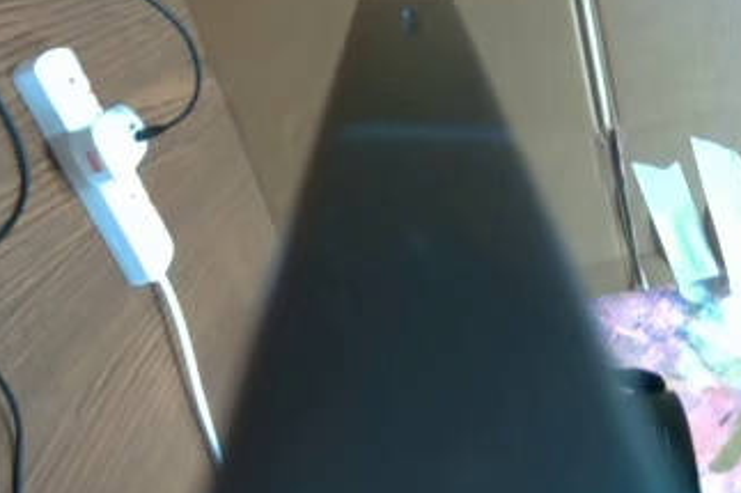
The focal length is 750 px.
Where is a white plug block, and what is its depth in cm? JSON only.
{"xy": [92, 131], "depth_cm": 56.7}
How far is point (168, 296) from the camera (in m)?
0.711
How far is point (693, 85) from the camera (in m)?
0.833
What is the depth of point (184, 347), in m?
0.722
